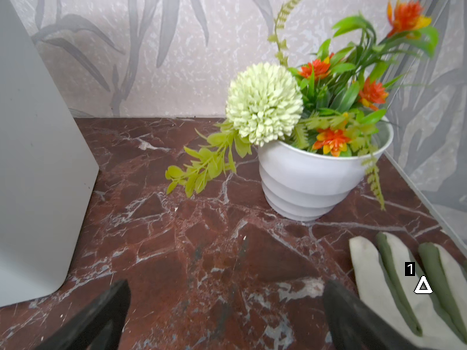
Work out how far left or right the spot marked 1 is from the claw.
right by 19.7cm
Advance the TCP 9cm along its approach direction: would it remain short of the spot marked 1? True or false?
false
